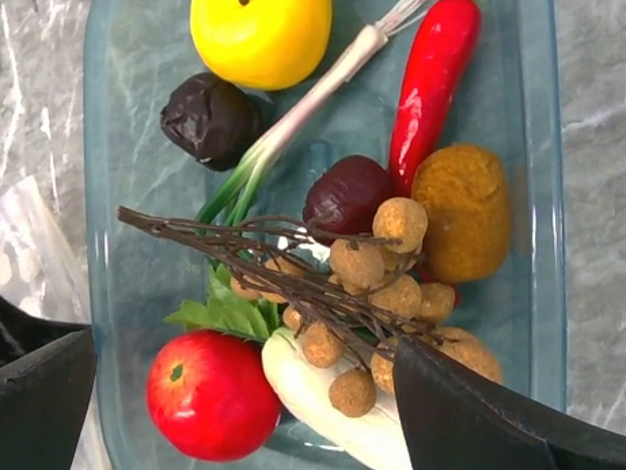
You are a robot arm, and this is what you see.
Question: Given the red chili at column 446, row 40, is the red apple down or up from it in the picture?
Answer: down

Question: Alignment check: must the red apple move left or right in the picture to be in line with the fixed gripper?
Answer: right

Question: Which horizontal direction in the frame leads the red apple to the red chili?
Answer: right

